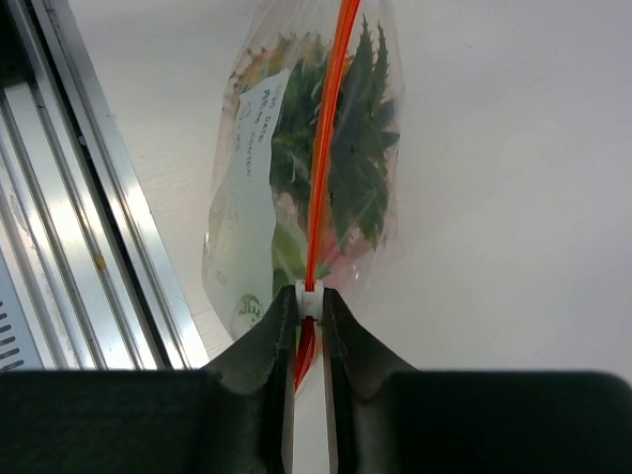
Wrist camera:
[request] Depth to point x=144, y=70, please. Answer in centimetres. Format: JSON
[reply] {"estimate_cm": 41.6}
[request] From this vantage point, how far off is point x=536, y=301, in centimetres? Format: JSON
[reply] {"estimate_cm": 44.8}
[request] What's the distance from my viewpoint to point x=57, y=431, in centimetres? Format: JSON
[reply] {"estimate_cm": 3.1}
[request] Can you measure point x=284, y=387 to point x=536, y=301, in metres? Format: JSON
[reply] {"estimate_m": 0.432}
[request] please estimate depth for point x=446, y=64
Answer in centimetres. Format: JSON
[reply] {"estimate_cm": 47.1}
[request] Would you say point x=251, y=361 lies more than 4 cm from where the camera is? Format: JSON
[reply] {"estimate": true}
